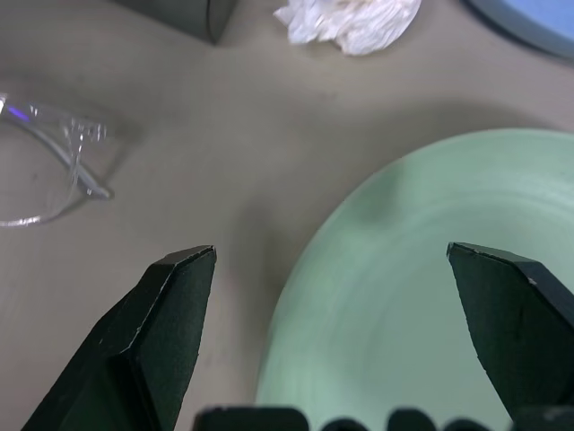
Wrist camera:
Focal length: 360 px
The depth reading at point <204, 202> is 0.139 metres.
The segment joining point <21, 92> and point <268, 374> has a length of 0.145 metres.
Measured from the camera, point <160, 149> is 0.141 metres away.
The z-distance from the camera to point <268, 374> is 0.128 metres.
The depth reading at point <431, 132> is 0.152 metres.
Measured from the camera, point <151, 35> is 0.146 metres away.
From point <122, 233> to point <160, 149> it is 0.036 metres.
